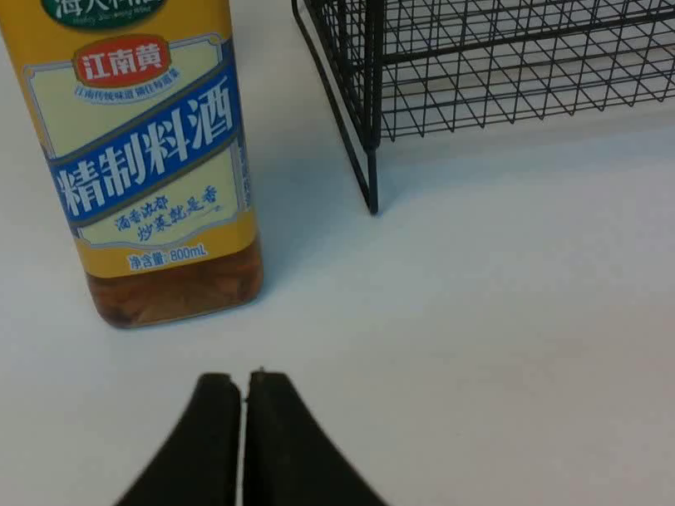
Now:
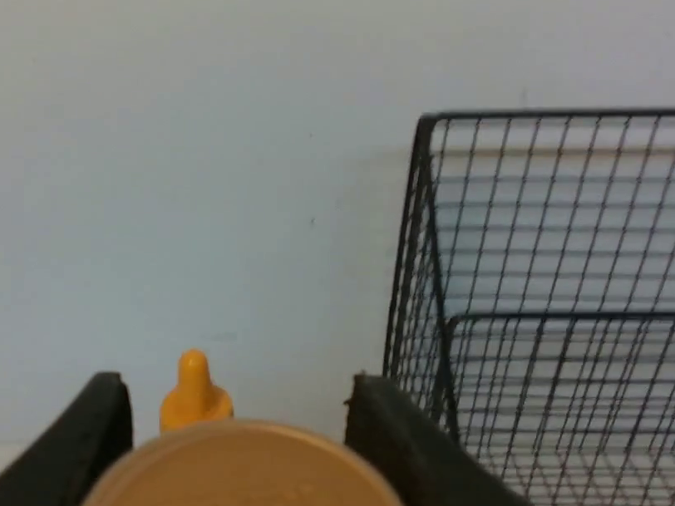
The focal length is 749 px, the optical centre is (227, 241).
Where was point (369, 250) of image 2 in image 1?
out of view
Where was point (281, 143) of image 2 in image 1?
out of view
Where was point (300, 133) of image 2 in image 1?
out of view
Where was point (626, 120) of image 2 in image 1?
out of view
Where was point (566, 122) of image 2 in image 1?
out of view
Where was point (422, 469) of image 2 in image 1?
on the gripper
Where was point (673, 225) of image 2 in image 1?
out of view
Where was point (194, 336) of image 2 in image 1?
out of view
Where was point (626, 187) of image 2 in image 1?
out of view
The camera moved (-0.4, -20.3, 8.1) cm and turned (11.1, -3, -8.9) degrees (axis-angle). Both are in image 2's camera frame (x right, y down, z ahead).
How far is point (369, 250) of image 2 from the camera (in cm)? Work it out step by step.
Match in image 1: out of view, so can't triangulate
Depth by eye ≈ 41.7 cm
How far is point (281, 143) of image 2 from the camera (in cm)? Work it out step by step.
Match in image 1: out of view, so can't triangulate
Depth by eye ≈ 38.5 cm
